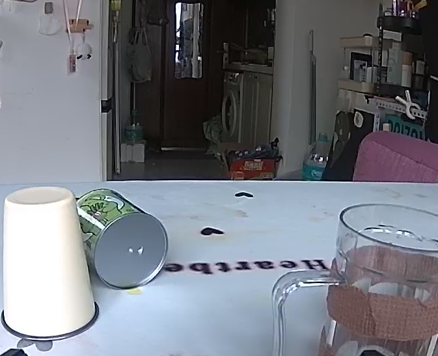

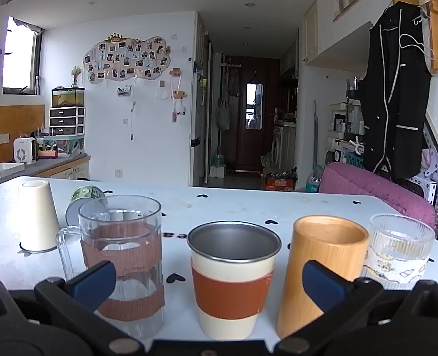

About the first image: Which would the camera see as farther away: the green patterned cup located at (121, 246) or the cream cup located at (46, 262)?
That's the green patterned cup.
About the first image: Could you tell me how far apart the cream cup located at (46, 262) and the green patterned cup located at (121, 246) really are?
~0.1 meters
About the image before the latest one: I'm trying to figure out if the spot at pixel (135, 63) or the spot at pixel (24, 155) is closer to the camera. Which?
The spot at pixel (24, 155) is closer.
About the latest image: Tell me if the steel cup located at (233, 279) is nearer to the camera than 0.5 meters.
yes
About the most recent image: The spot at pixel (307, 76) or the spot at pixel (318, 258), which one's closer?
The spot at pixel (318, 258) is nearer.
